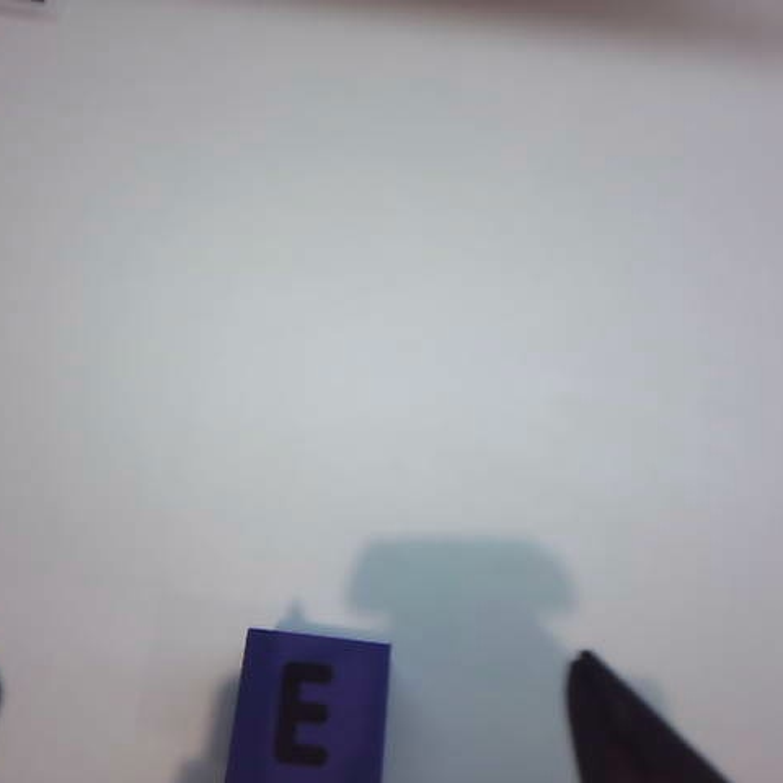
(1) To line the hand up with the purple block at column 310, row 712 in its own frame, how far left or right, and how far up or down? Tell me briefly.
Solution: Go 8 mm to the left and 145 mm down.
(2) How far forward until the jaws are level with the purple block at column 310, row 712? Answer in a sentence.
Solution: The gripper's remaining advance to be level with the purple block at column 310, row 712 is 96 mm.
